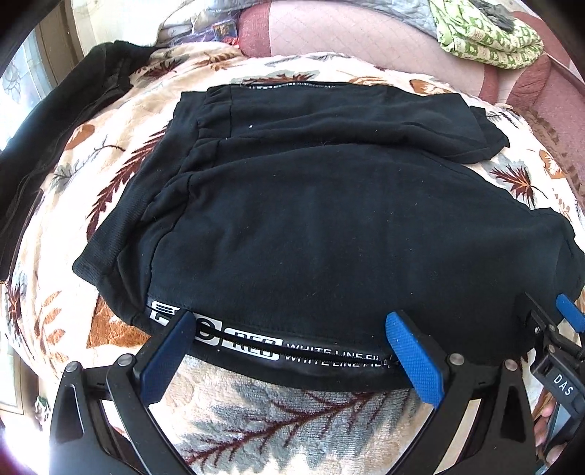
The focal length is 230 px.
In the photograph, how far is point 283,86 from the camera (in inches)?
9.63

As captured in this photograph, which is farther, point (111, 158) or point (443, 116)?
point (443, 116)

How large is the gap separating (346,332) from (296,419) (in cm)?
5.1

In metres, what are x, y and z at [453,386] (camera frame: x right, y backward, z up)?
(0.051, -0.046, -0.045)

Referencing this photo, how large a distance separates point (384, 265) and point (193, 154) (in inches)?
6.27

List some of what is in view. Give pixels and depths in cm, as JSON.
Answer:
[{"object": "leaf-print blanket", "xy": [285, 420], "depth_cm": 8.5}]

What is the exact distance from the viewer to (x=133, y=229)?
0.12 meters

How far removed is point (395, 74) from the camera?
333 mm

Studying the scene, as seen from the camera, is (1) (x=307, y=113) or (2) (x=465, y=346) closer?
(2) (x=465, y=346)

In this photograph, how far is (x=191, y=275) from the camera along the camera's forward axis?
0.11 metres

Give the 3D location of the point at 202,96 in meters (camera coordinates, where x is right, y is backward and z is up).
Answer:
(-0.108, -0.213, 0.180)

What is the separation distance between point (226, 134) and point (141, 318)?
0.517 ft

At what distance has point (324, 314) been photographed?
105 mm

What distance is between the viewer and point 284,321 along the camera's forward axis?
102mm

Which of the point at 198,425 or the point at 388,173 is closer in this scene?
the point at 198,425

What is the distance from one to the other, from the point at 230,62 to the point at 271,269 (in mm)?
499

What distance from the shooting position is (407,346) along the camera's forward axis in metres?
0.08

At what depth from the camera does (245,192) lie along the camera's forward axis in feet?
0.45
